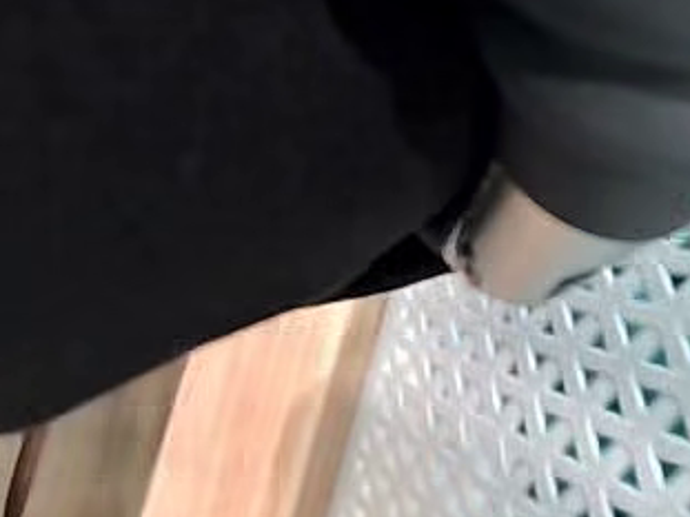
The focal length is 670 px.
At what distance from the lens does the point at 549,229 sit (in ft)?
0.27

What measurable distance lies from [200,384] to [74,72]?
180 mm

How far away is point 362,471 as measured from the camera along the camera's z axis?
0.27 metres

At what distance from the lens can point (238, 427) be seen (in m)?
0.25

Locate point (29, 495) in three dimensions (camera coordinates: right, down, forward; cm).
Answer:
(-16.2, 12.0, 36.0)

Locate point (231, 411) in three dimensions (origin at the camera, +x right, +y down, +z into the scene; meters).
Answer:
(-0.040, 0.053, 0.246)

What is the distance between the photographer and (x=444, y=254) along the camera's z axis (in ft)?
0.32

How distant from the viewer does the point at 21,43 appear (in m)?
0.07

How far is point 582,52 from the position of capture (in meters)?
0.06

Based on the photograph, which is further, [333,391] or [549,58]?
[333,391]

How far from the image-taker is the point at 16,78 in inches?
2.71

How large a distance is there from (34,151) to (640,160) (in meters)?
0.07

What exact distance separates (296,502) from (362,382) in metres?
0.05

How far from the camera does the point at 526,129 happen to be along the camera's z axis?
0.07 meters

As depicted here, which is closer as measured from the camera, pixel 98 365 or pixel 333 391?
pixel 98 365

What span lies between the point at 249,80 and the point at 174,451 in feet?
0.62

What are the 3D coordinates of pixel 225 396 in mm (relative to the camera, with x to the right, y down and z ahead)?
(-42, 48, 243)

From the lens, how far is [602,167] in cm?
7.4

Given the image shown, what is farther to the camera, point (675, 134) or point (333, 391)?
point (333, 391)

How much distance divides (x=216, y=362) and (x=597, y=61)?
196 millimetres
